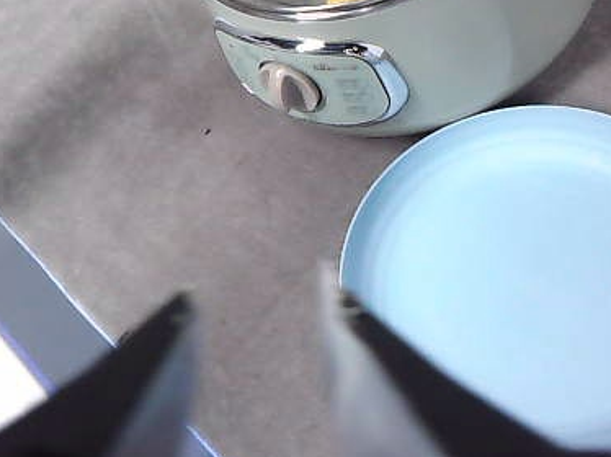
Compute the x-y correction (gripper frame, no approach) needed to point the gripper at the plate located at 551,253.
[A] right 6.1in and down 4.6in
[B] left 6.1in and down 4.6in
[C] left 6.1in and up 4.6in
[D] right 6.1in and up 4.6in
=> A
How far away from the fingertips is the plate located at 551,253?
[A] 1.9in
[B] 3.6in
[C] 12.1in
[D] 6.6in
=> C
